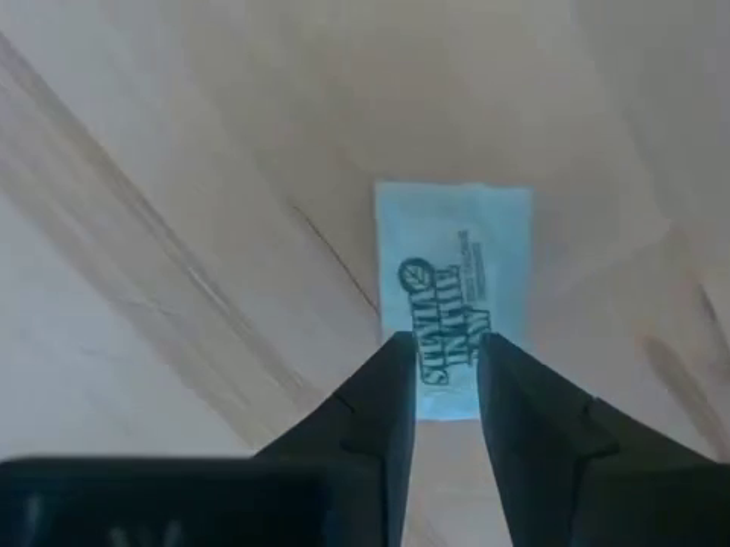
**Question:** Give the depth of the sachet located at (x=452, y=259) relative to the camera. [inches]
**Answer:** Estimated at 4 inches.

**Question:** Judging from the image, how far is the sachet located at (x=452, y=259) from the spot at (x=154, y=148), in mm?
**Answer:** Best guess: 65 millimeters.

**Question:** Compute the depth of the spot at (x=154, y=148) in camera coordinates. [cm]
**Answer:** Somewhere near 10 centimeters.

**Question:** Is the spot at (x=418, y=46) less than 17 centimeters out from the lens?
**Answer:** Yes.

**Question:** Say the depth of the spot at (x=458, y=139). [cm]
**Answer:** Close to 10 centimeters.

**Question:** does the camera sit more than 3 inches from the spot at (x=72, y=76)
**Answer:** Yes.

